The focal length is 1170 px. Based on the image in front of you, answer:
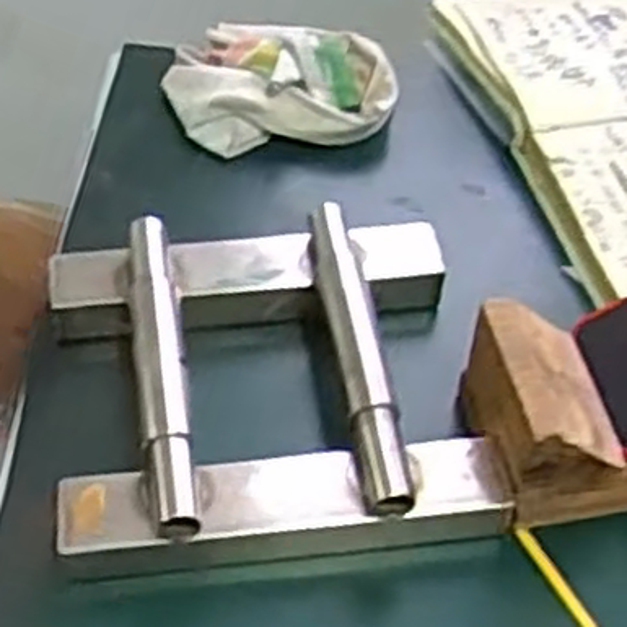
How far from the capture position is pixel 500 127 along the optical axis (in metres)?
0.69

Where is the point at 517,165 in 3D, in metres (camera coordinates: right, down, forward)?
(0.116, -0.084, 0.681)

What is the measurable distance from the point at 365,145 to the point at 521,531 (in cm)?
27.1

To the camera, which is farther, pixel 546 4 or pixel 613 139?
pixel 546 4

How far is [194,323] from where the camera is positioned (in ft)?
1.95

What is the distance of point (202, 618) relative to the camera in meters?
0.48

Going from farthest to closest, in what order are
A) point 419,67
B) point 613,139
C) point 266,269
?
point 419,67 → point 613,139 → point 266,269

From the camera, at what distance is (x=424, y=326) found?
0.61 m

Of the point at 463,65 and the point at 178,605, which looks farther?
the point at 463,65

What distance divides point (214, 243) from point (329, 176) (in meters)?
0.11

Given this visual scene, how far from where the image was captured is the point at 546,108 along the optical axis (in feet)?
2.27

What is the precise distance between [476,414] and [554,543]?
0.220 feet

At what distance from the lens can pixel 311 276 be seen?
1.934 feet

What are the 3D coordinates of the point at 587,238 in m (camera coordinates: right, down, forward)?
(0.145, -0.039, 0.634)

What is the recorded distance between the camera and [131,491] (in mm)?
500

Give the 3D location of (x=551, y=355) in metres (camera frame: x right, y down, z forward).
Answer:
(0.105, 0.019, 0.525)

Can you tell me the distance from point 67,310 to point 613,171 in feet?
1.01

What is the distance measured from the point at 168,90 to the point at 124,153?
0.05 m

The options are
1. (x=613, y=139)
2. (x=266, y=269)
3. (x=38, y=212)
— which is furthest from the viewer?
(x=38, y=212)

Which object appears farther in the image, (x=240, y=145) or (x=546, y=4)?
(x=546, y=4)

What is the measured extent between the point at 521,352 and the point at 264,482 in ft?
0.41

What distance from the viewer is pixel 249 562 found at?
1.653 feet

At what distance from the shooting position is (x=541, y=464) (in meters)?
0.49
